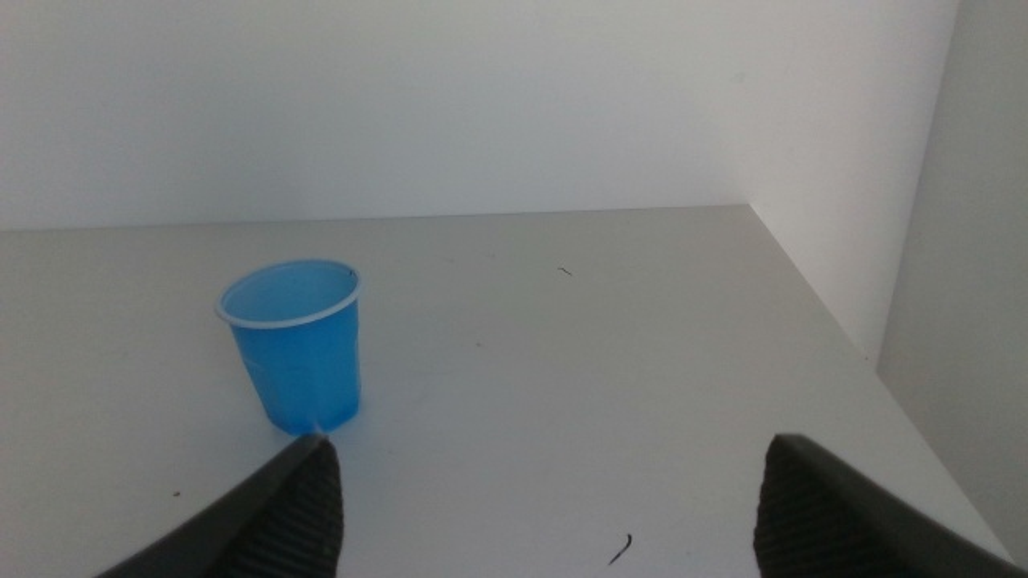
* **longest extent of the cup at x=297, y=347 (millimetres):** 92
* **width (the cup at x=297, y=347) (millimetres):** 61
